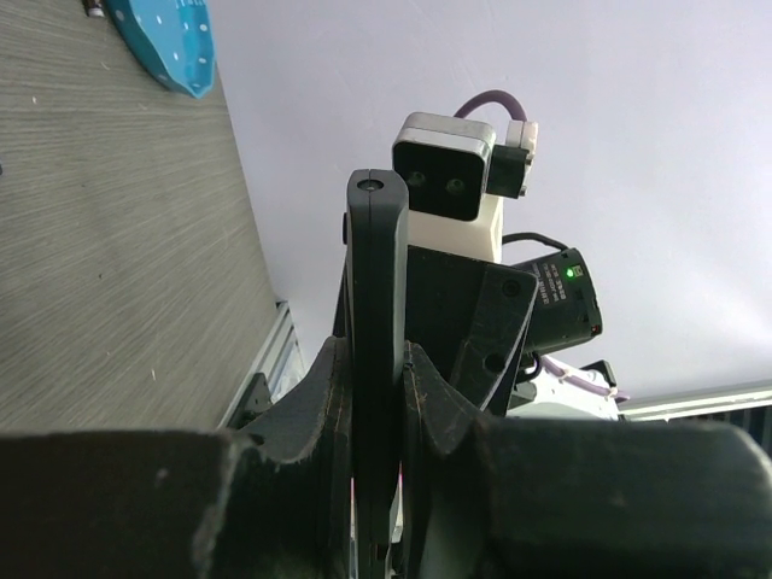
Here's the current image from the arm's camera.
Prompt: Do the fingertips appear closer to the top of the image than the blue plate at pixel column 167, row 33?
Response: No.

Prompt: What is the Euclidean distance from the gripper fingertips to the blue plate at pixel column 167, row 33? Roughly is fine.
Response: 45 centimetres from the fingertips.

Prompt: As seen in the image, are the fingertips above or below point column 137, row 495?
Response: In the image, the fingertips are above point column 137, row 495.

